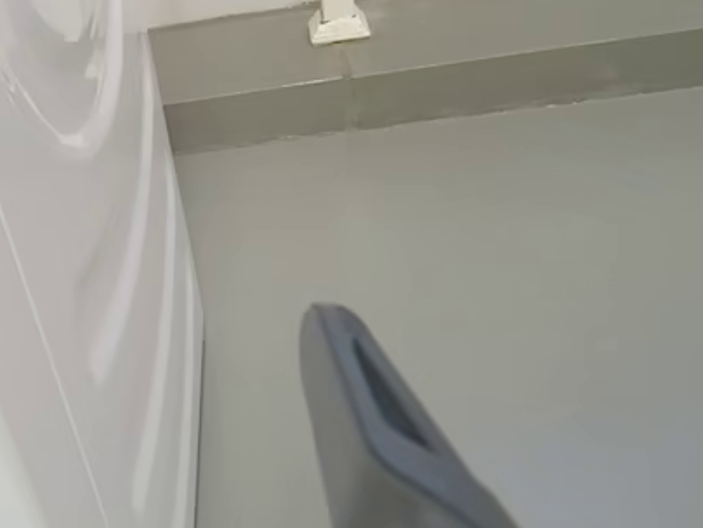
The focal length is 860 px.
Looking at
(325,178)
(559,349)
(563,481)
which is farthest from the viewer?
(325,178)

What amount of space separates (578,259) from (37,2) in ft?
2.067

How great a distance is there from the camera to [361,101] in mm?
1017

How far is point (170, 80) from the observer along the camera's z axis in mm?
995

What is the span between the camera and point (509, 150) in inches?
40.21

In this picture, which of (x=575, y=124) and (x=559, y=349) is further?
(x=575, y=124)

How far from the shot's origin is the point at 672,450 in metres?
0.673

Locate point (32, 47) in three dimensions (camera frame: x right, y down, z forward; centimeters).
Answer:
(-12.2, -8.5, 31.1)

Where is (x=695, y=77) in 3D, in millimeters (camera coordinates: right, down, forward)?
(380, -215, 1078)

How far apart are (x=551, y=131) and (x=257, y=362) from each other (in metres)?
0.479

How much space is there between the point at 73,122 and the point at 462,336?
0.481m

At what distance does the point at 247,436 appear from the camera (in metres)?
0.687

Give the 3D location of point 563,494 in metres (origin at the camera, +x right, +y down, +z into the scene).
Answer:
(0.136, 0.153, 0.644)

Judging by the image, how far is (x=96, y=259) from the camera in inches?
15.40

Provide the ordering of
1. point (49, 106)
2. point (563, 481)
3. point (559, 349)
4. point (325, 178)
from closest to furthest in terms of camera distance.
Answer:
point (49, 106) < point (563, 481) < point (559, 349) < point (325, 178)

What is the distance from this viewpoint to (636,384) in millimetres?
727

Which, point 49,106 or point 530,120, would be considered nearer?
point 49,106

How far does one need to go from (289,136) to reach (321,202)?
4.77 inches

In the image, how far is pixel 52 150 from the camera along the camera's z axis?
1.086ft

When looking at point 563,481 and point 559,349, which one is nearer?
point 563,481

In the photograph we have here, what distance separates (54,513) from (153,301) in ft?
0.822

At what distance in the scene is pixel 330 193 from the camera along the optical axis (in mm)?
970

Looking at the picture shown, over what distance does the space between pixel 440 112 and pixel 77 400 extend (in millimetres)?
787
